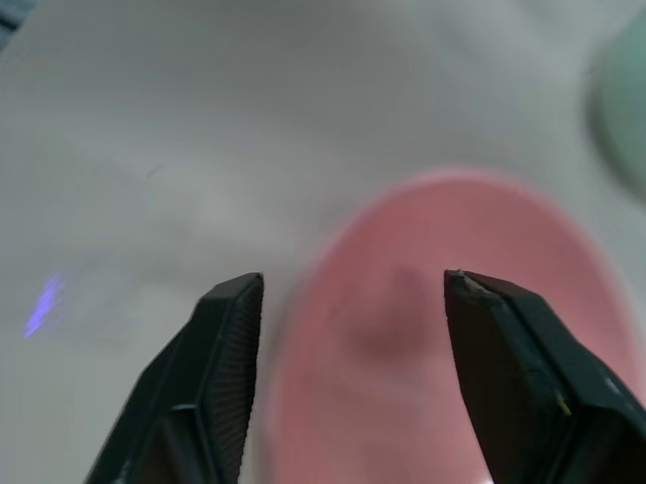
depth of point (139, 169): 14.9 cm
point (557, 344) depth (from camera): 6.3 cm
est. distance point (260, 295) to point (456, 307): 4.7 cm
